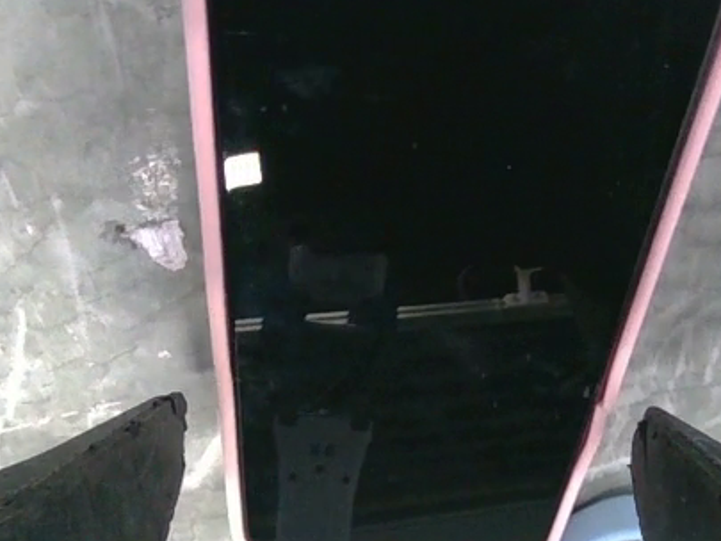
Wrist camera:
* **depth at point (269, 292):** 13.7 cm.
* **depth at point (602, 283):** 13.1 cm.
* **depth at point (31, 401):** 17.0 cm.
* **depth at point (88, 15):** 12.1 cm.
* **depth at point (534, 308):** 13.4 cm.
